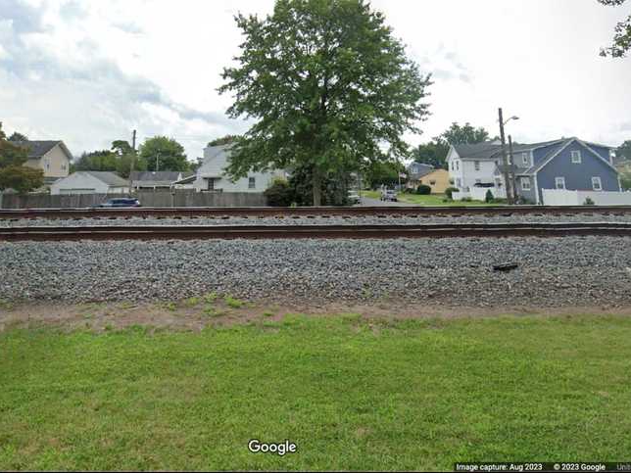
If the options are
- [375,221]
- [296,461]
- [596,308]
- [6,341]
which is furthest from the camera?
[375,221]

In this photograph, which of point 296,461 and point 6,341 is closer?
point 296,461

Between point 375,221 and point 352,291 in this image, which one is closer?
point 352,291

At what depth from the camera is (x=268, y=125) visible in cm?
2402

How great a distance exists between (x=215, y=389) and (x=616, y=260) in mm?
7710

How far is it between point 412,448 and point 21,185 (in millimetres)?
41301

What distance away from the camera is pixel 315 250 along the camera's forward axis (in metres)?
7.50

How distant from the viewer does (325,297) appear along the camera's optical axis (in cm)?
565

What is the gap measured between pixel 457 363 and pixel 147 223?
10.1m

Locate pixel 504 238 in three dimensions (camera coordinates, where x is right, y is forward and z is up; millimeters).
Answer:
(4291, 8395, -43)

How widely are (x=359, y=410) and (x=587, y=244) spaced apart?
7.58 meters

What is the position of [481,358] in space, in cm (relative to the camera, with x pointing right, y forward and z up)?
(170, 378, -125)

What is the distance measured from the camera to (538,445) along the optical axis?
2490 mm

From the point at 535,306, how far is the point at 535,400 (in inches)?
112

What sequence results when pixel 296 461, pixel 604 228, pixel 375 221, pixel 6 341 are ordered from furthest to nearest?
pixel 375 221
pixel 604 228
pixel 6 341
pixel 296 461

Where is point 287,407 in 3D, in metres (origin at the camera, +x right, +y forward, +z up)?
(-0.22, 2.92, -1.35)

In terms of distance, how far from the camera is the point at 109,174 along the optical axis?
2039 inches

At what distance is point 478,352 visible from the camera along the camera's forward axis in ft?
12.9

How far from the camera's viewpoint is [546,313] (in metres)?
5.19

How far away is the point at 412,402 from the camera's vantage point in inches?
117

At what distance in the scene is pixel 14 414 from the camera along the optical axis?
9.41 ft

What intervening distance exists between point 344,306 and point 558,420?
2997 millimetres

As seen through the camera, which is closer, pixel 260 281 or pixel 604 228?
pixel 260 281
